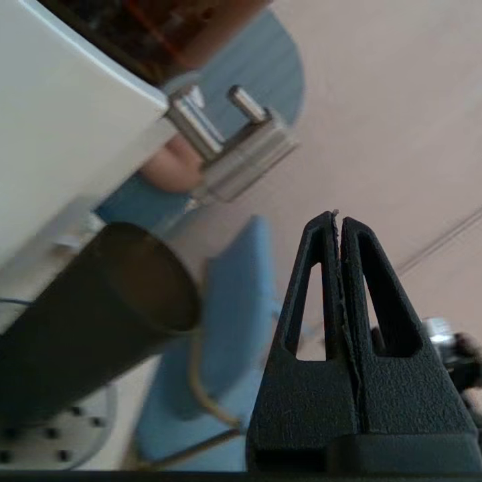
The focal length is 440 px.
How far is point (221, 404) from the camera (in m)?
0.823
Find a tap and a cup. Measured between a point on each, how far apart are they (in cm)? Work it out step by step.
Tap: at (239, 151), depth ≈ 22.2 cm
Cup: at (86, 322), depth ≈ 23.2 cm
Gap across the image ≈ 12.1 cm
Depth gap = 23.2 - 22.2 = 1.0 cm
Straight-line distance = sqrt(gap across the image^2 + depth gap^2) = sqrt(12.1^2 + 1.0^2) = 12.1 cm
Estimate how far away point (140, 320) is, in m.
0.230
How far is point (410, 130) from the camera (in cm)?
95.3
